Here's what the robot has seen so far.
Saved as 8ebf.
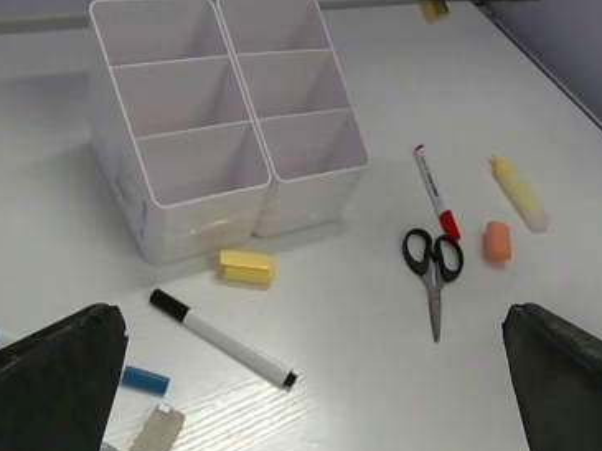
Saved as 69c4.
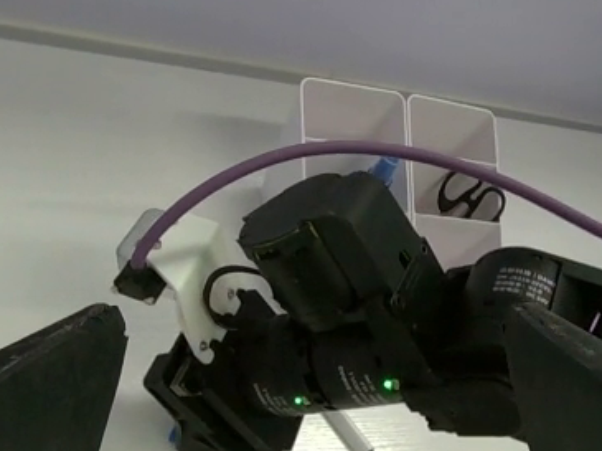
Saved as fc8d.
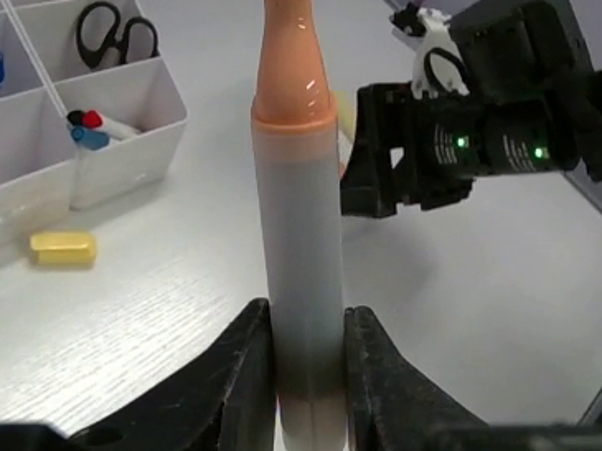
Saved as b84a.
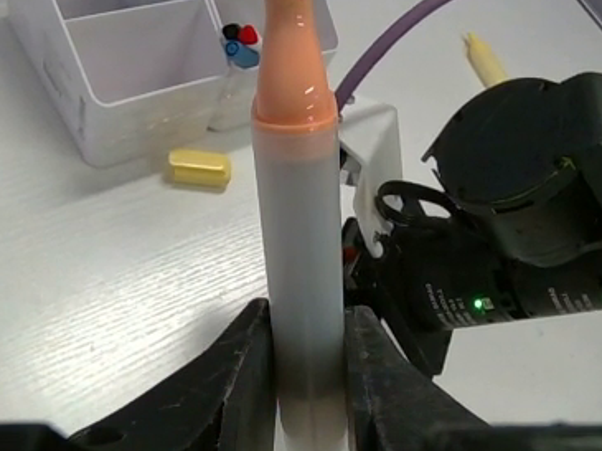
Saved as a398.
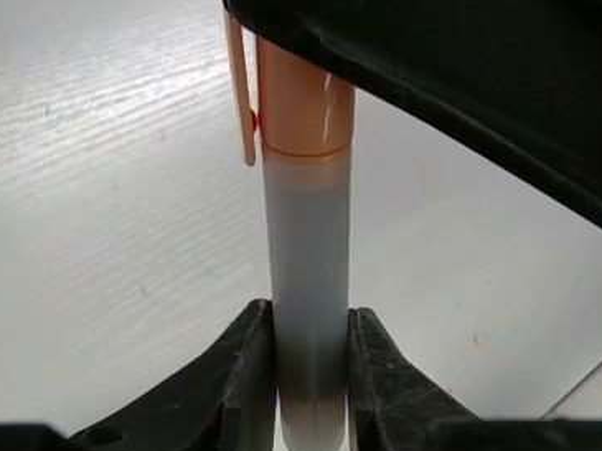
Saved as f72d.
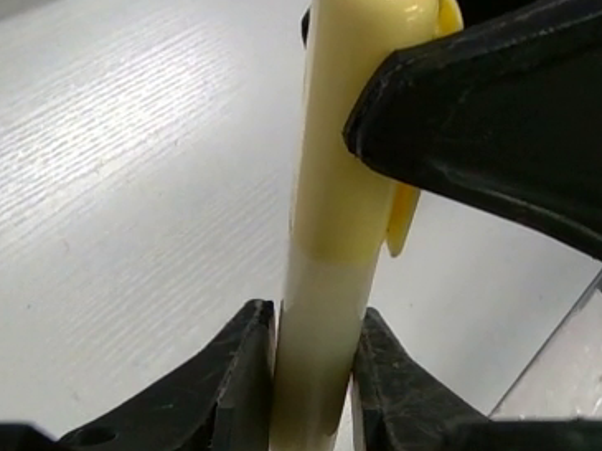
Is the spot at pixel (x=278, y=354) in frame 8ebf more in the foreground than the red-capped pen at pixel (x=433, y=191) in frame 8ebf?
yes
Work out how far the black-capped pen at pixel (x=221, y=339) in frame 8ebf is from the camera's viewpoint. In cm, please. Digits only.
47.0
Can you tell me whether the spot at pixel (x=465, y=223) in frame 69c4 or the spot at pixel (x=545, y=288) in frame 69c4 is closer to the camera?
spot at pixel (x=545, y=288) in frame 69c4
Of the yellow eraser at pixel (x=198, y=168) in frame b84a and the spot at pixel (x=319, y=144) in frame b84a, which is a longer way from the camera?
yellow eraser at pixel (x=198, y=168) in frame b84a
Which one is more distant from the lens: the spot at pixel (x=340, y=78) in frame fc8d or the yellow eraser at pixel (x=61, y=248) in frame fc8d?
spot at pixel (x=340, y=78) in frame fc8d
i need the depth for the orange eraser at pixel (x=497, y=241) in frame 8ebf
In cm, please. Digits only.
60.4
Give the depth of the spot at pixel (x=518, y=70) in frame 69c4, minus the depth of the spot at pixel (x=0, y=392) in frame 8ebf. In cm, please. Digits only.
73.8
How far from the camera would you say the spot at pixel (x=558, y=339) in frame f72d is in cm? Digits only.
47.7
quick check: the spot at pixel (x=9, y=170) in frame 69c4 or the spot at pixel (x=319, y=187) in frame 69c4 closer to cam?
spot at pixel (x=319, y=187) in frame 69c4
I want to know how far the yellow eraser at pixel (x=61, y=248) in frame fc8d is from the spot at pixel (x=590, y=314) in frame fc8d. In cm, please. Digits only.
51.0
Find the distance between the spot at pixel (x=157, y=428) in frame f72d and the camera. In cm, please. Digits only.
7.8
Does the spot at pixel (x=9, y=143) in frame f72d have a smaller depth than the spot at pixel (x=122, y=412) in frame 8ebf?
yes
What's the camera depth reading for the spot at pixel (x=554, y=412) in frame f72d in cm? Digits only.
45.8
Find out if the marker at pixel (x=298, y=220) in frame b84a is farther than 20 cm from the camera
no
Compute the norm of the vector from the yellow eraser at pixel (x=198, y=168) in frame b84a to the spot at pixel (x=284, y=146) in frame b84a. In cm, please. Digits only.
35.2
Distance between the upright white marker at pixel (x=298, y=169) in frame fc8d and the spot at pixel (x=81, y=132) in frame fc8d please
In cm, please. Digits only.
36.2
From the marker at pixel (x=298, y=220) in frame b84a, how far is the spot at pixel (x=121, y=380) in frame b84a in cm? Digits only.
30.4
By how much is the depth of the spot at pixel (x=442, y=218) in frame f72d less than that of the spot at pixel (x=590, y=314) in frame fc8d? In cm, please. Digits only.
18.8
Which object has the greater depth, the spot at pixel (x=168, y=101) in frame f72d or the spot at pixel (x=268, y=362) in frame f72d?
spot at pixel (x=168, y=101) in frame f72d
